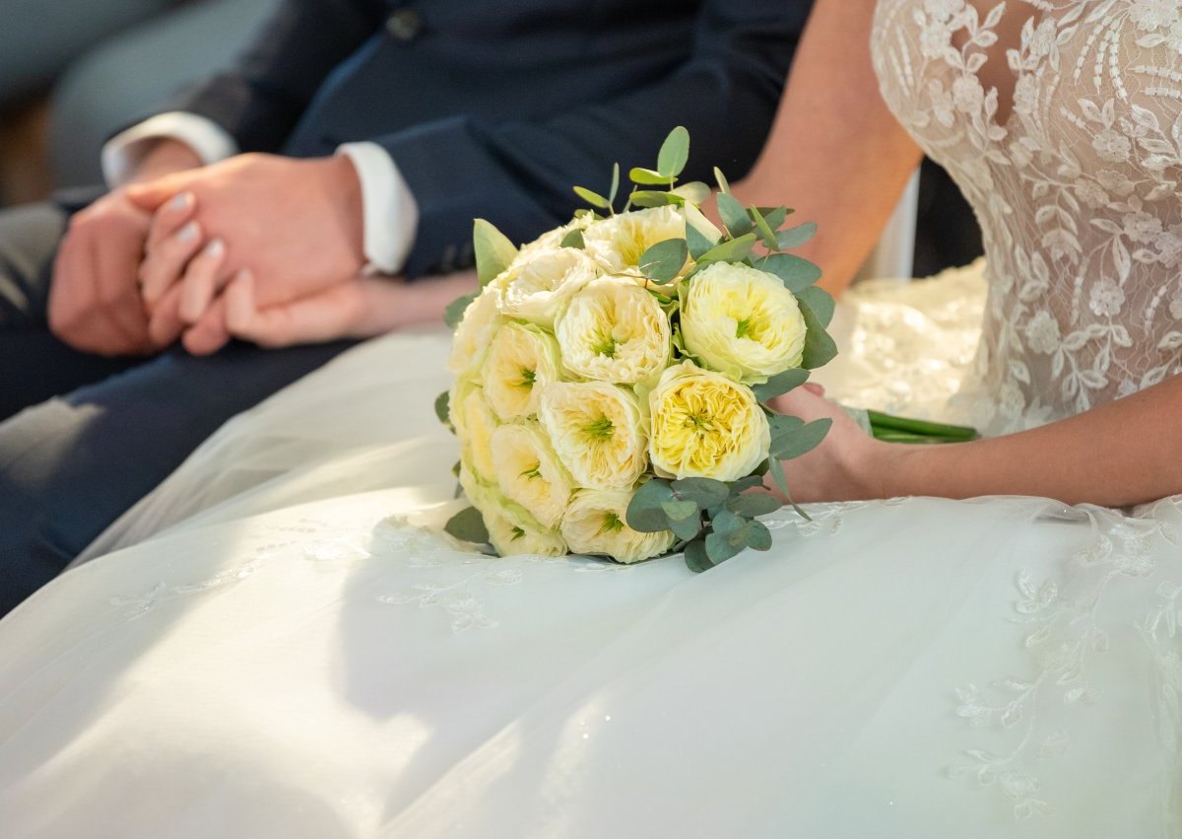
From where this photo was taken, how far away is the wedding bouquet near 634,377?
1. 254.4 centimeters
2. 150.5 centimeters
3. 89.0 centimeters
3
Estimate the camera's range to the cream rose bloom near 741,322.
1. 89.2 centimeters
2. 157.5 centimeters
1
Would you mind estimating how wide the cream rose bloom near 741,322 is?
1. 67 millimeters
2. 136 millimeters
1
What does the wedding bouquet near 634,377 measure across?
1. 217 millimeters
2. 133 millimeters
1
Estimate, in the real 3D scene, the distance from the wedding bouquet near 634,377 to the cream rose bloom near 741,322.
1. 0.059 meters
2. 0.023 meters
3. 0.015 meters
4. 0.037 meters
1
